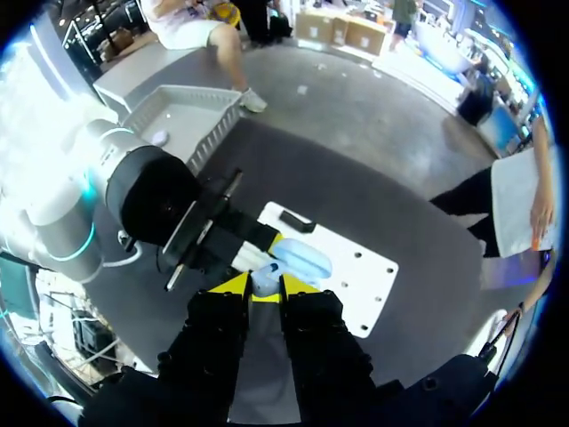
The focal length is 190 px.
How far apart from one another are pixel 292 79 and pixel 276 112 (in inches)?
22.26

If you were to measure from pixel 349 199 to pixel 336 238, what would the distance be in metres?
0.087

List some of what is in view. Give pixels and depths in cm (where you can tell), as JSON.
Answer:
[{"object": "earbud", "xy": [265, 281]}, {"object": "box", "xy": [190, 124], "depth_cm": 44.9}]

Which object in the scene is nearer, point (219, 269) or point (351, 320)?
point (219, 269)

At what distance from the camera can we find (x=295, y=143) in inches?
16.09

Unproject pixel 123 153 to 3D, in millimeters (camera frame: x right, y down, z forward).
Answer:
(-152, -55, 140)

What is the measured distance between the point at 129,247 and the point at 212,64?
1.002 meters

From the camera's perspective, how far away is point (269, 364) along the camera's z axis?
0.258 m

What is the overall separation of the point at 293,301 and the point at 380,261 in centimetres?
29.6

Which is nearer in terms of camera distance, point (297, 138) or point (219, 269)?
point (219, 269)

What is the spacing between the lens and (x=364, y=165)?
384mm

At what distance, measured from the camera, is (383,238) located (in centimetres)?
32.4

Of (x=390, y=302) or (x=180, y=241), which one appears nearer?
(x=180, y=241)

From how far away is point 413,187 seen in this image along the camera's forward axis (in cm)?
111.8

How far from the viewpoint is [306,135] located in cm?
130.1

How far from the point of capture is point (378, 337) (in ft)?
0.842

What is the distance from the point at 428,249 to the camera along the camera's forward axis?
304 mm

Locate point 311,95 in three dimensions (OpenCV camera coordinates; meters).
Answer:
(0.348, -1.020, 1.474)
